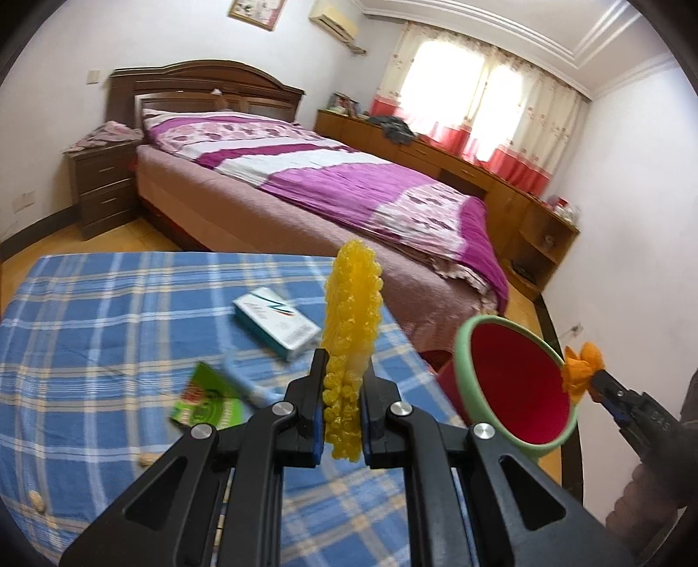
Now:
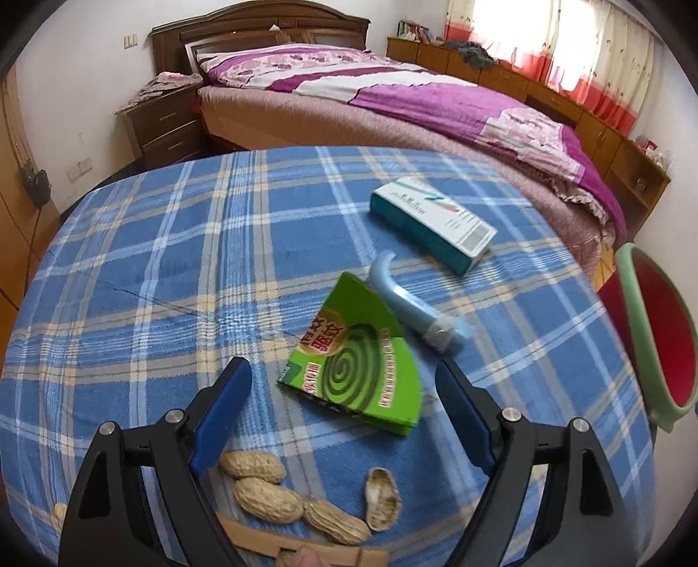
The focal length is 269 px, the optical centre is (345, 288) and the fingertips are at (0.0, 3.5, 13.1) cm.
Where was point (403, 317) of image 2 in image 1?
[237, 387]
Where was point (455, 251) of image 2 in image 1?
[278, 345]
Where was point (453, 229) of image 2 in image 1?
[282, 329]
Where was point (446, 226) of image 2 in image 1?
[278, 327]
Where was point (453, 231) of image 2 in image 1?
[282, 331]
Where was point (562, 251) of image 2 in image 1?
[392, 336]
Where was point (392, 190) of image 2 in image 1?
[247, 300]
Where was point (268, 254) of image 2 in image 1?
[166, 342]
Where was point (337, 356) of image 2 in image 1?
[199, 405]
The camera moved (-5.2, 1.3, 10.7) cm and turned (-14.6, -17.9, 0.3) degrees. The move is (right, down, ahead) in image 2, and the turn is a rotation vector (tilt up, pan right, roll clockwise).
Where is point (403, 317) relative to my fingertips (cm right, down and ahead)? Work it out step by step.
In image 1: (237, 387)
Lens distortion: too large to triangulate
Estimated depth ≈ 13.7 cm
Right of the camera = (x − centre x) × depth ÷ focal length = (403 − 345) × 13.7 ÷ 269 = 3.0 cm
Down from the camera = (y − centre y) × depth ÷ focal length = (317 − 288) × 13.7 ÷ 269 = 1.5 cm
Offset = (right, down, depth) − fingertips = (3.0, 1.5, 13.7) − (0.0, 3.5, 13.1) = (3.0, -2.0, 0.6) cm
Between the fingers? maybe
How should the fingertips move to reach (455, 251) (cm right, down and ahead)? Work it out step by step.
In image 1: (278, 345)
Lens distortion: too large to triangulate
Estimated depth ≈ 16.4 cm
Right of the camera ≈ 7.2 cm
Down from the camera ≈ -2.4 cm
Offset = (right, down, depth) − fingertips = (7.2, -2.4, 16.4) − (0.0, 3.5, 13.1) = (7.2, -5.9, 3.3) cm
Between the fingers? no
